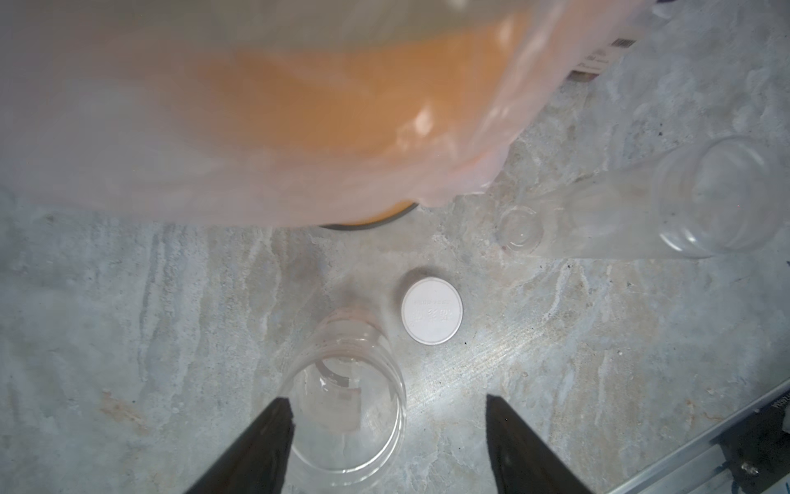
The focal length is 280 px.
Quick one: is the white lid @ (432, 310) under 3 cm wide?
No
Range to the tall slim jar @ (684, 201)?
12.8 cm
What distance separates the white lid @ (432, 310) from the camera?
27.6 cm
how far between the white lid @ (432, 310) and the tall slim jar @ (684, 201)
19.2 cm
